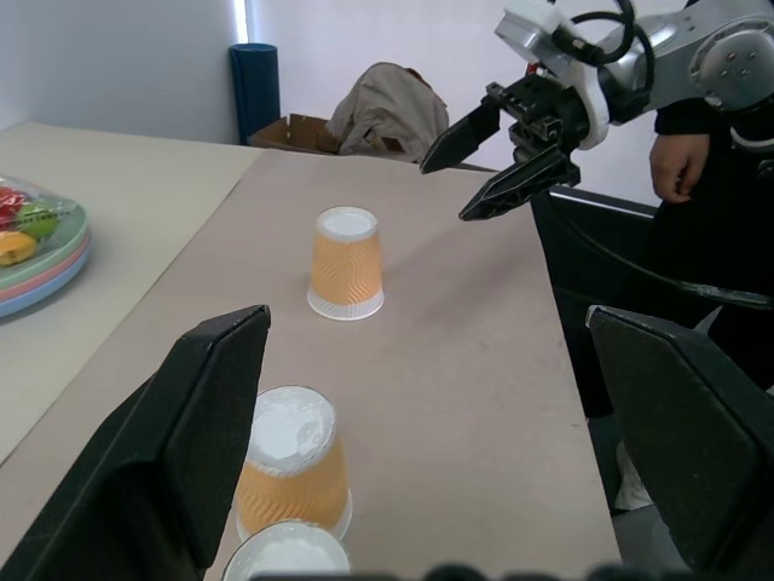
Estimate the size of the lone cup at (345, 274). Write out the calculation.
Actual span ~ 10.0 cm
Edge pixels: (345, 207), (345, 320)
Apparent span = 320 - 207 = 113 px
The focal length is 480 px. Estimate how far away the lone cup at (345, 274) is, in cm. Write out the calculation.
Distance = focal length * actual span / apparent span = 480 * 10.0 / 113 = 42.5 cm
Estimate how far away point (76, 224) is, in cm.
45.2
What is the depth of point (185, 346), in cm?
7.6
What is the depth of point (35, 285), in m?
0.403
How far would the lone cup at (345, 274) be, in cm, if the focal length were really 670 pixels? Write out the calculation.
Distance = focal length * actual span / apparent span = 670 * 10.0 / 113 = 59.3 cm
